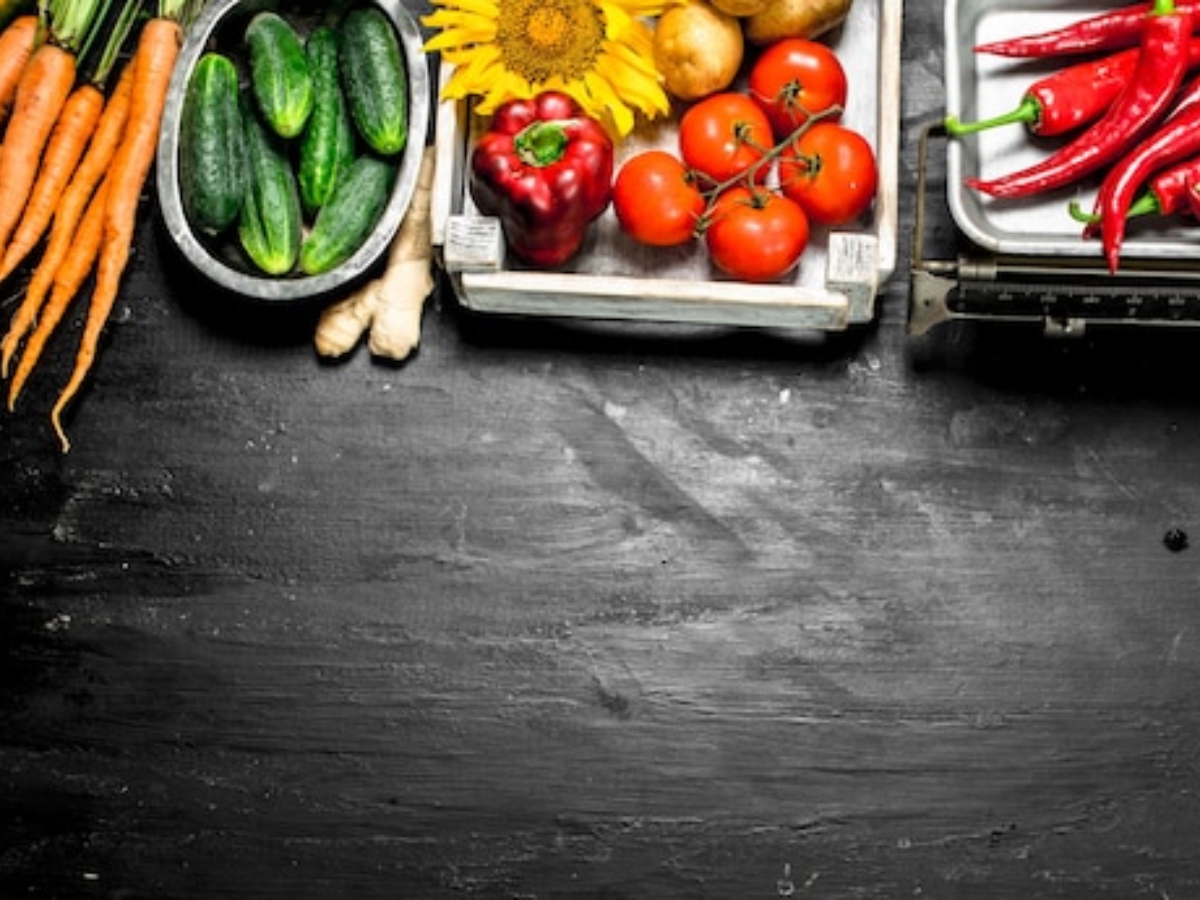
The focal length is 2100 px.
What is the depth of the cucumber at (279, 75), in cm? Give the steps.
Endpoints: (271, 12), (291, 139)
Real size ≈ 13.5 cm
Size in pixels = √((291 − 271)² + (139 − 12)²) = 129 px
Distance from the camera = focal length × real size / size in pixels = 2100 × 13.5 / 129 = 219.8 cm
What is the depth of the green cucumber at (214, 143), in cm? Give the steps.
Endpoints: (205, 53), (218, 234)
Real size ≈ 18.8 cm
Size in pixels = √((218 − 205)² + (234 − 53)²) = 181 px
Distance from the camera = focal length × real size / size in pixels = 2100 × 18.8 / 181 = 218.1 cm
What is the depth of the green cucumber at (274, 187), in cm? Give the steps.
Endpoints: (254, 106), (254, 264)
Real size ≈ 16.5 cm
Size in pixels = 264 − 106 = 158 px
Distance from the camera = focal length × real size / size in pixels = 2100 × 16.5 / 158 = 219.3 cm
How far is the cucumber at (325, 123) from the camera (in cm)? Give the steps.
Endpoints: (325, 25), (312, 223)
Real size ≈ 20.8 cm
Size in pixels = √((325 − 312)² + (223 − 25)²) = 198 px
Distance from the camera = focal length × real size / size in pixels = 2100 × 20.8 / 198 = 220.6 cm
